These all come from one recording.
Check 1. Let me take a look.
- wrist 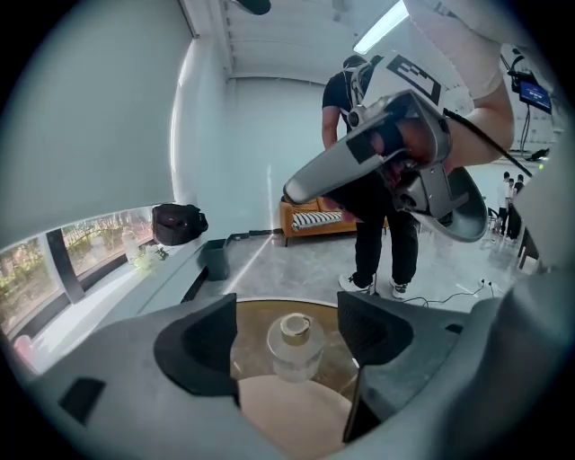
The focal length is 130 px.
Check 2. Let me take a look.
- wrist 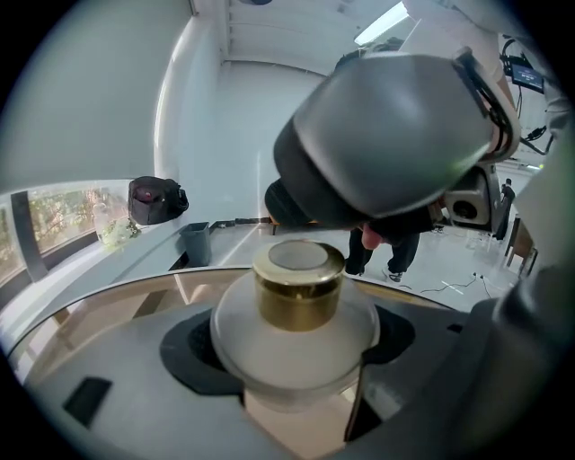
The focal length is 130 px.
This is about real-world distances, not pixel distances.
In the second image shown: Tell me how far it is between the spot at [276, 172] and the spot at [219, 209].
About 1.09 meters.
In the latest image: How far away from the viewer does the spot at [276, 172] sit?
About 2.10 meters.
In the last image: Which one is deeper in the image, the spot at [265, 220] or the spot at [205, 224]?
The spot at [265, 220].
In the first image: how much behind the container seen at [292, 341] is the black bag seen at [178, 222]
About 0.60 meters.
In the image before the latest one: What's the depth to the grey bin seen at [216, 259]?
About 1.00 meters.
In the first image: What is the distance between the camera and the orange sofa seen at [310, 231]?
About 1.73 meters.
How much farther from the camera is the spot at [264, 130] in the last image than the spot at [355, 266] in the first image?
0.57 meters.
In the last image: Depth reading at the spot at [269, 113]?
About 1.76 meters.
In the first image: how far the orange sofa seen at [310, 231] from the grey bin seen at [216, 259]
About 1.14 meters.
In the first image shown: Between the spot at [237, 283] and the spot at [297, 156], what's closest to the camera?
The spot at [237, 283].
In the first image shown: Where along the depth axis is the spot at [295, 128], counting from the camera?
About 2.00 meters.
